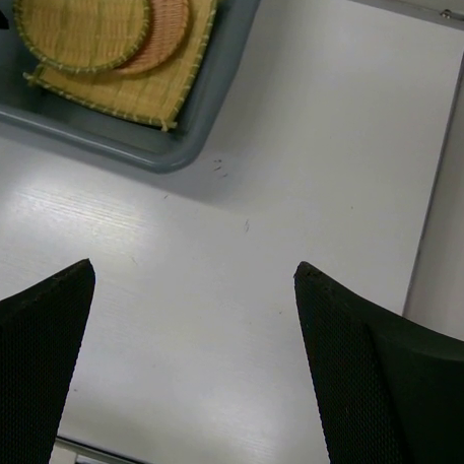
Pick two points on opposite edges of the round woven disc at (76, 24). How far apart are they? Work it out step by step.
Real size ≈ 17.5 cm
Opposite edges: (16, 24), (149, 24)
Size in pixels = 149 − 16 = 133 px
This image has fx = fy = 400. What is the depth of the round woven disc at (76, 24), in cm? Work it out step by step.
Depth = focal length × real size / size in pixels = 400 × 17.5 / 133 = 52.6 cm
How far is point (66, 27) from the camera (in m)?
0.537
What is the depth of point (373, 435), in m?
0.079
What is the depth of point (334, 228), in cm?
54.3
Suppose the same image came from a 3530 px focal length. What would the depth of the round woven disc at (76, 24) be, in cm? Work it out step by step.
Depth = focal length × real size / size in pixels = 3530 × 17.5 / 133 = 464.5 cm
